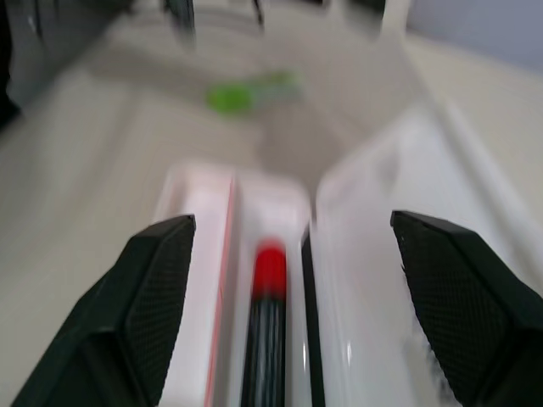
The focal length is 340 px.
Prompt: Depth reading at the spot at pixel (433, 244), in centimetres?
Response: 8 cm

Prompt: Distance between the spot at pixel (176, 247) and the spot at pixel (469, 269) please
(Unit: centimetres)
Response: 6 cm

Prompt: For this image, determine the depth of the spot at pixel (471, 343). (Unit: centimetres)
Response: 7 cm

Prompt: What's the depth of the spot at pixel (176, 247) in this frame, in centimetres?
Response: 8 cm

